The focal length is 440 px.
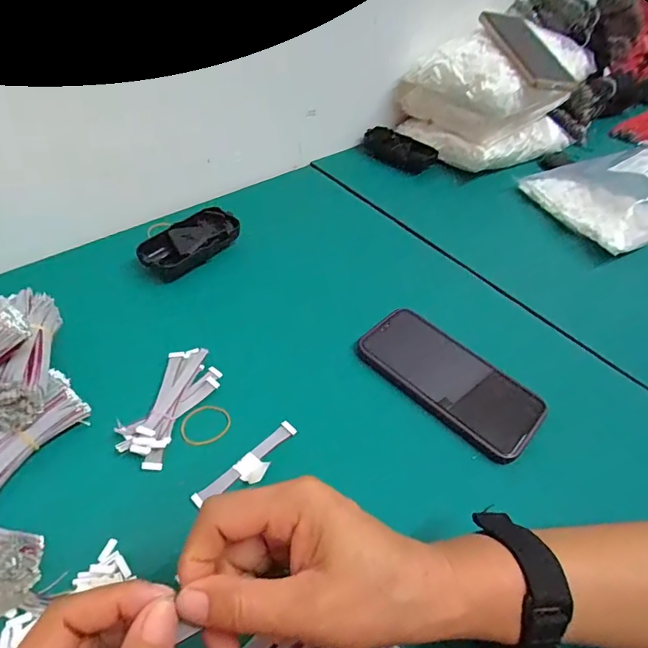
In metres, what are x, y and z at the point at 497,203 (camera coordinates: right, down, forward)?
(0.273, -0.191, 0.696)

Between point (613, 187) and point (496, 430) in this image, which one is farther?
point (613, 187)

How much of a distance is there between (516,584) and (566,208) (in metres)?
0.524

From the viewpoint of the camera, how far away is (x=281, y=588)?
18.4 centimetres

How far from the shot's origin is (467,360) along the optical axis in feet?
1.346

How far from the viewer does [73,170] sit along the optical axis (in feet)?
1.549

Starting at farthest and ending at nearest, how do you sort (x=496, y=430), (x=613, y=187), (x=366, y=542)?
(x=613, y=187) > (x=496, y=430) > (x=366, y=542)

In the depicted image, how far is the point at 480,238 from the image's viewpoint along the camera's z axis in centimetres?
76.2

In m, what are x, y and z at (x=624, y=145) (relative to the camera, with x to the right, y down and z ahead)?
(0.559, -0.333, 0.819)

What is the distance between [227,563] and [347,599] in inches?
2.34

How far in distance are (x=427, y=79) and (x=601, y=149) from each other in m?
0.433

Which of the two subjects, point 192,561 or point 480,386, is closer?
point 192,561

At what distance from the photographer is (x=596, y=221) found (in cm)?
57.3

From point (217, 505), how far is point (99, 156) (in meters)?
0.443

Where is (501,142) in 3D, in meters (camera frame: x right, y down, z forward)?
(0.257, -0.263, 0.638)

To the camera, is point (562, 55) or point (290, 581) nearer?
point (290, 581)

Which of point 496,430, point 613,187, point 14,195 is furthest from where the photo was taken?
point 613,187

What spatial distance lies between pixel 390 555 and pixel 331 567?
2.9 cm

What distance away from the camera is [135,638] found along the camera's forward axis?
0.561ft

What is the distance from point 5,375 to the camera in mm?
286

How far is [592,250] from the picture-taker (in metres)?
0.555

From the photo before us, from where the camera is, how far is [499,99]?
57.0 centimetres

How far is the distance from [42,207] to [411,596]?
19.26 inches
